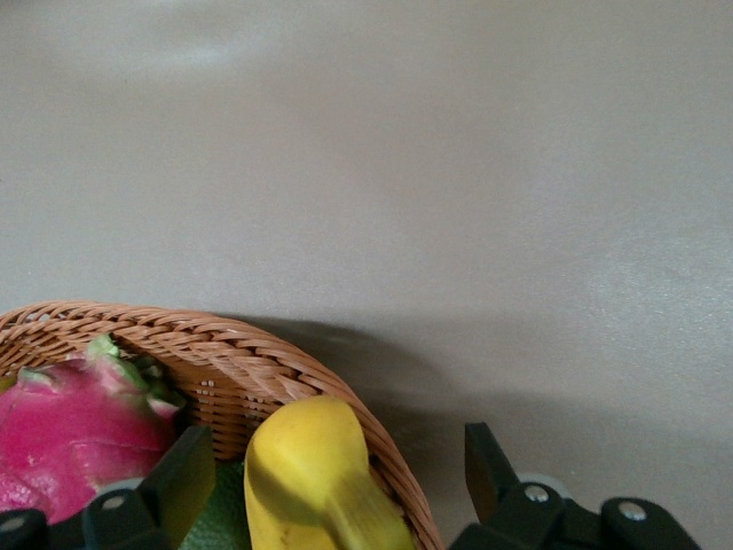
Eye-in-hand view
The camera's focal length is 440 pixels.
Is the dragon fruit at (85, 418)'s pixel x-coordinate less than half the image width?
=> yes
In the camera image, is it false that the banana at (314, 497) isn't on the dragon fruit at (85, 418)'s right?
=> yes
